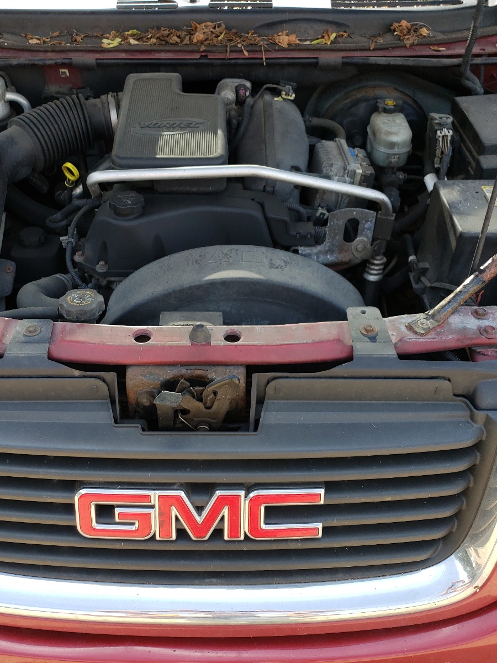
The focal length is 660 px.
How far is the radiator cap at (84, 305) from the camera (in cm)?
99.1
